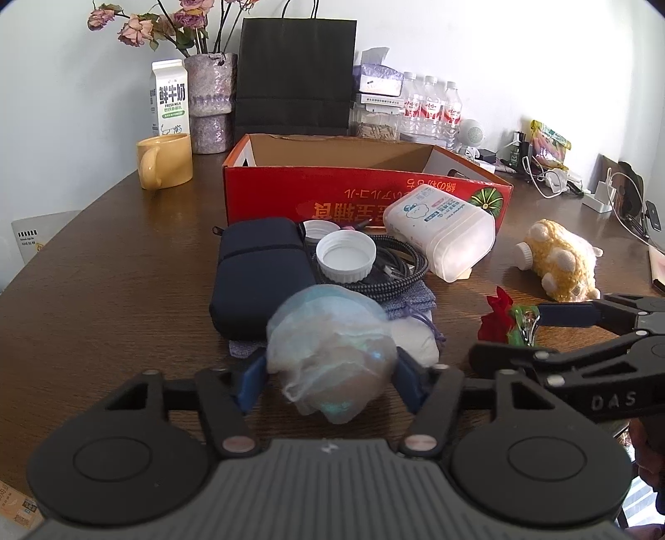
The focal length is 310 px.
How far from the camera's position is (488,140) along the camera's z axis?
793 mm

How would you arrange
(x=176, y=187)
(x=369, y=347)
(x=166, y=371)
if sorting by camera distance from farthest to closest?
1. (x=176, y=187)
2. (x=166, y=371)
3. (x=369, y=347)

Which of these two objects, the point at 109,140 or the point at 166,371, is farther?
the point at 109,140

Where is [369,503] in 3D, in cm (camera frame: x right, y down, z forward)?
(0.7, 3.8, 4.2)

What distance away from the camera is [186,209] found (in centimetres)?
36.1

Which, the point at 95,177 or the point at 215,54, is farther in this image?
the point at 95,177

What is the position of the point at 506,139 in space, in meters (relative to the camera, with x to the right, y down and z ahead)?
(0.551, -0.432, 0.792)

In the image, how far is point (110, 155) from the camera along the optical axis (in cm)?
67.4

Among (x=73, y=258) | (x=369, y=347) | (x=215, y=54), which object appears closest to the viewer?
(x=369, y=347)

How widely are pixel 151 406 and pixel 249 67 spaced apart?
69.1 centimetres

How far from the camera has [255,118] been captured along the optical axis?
23.96 inches

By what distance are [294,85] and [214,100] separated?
7.01 inches

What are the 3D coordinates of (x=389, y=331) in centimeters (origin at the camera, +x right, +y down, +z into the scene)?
(2.5, 2.3, 13.1)

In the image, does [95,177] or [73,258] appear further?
[95,177]

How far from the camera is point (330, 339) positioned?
0.119 meters

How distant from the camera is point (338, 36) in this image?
20.48 inches

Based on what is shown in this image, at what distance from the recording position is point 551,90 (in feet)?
2.257

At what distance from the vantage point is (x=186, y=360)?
17.3 centimetres

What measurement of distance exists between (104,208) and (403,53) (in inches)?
29.94

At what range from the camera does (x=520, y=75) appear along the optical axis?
0.668 meters

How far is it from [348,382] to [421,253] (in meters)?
0.150

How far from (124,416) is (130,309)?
0.177m

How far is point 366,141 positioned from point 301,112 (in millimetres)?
224
